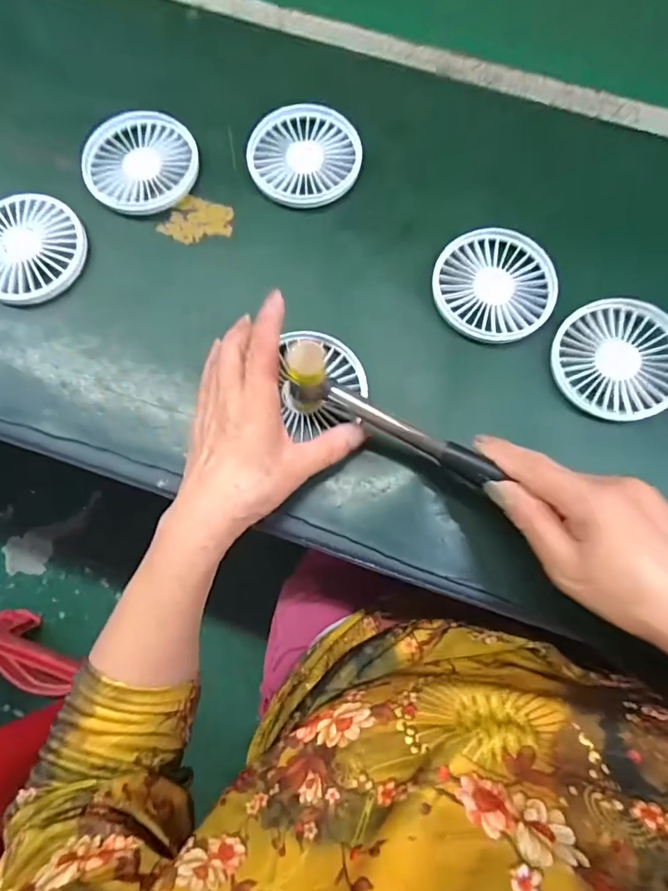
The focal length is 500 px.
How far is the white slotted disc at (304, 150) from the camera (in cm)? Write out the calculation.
Endpoints: (245, 156), (363, 156)
True size ≈ 9.4 cm
Size in the image = 363 - 245 = 118 px
Depth = focal length × true size / size in the image = 500 × 9.4 / 118 = 39.8 cm
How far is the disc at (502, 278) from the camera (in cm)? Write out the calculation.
Endpoints: (431, 287), (558, 287)
True size ≈ 9.5 cm
Size in the image = 558 - 431 = 127 px
Depth = focal length × true size / size in the image = 500 × 9.5 / 127 = 37.4 cm
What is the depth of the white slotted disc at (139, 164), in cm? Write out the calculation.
Endpoints: (81, 163), (199, 163)
True size ≈ 9.4 cm
Size in the image = 199 - 81 = 118 px
Depth = focal length × true size / size in the image = 500 × 9.4 / 118 = 39.8 cm
